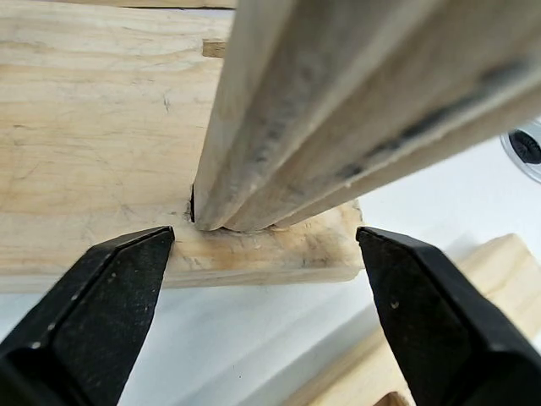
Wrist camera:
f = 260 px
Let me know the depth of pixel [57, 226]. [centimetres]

around 9.3 cm

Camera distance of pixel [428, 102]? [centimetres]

around 3.9 cm

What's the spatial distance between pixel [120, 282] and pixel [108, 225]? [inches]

around 1.6 in

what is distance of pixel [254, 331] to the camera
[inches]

around 4.5 in

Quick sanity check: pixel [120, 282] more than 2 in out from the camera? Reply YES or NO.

YES

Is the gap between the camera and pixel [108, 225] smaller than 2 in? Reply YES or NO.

NO

